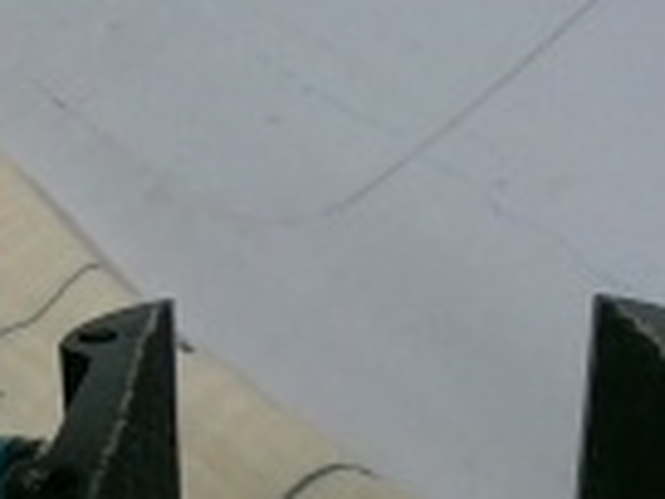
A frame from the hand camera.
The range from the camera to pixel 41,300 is 199 mm.
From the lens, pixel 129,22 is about 248 mm away.
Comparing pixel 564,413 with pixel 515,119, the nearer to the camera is pixel 564,413.
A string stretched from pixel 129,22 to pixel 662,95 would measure 118 mm.
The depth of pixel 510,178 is 205 mm.
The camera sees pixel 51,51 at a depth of 245 mm.
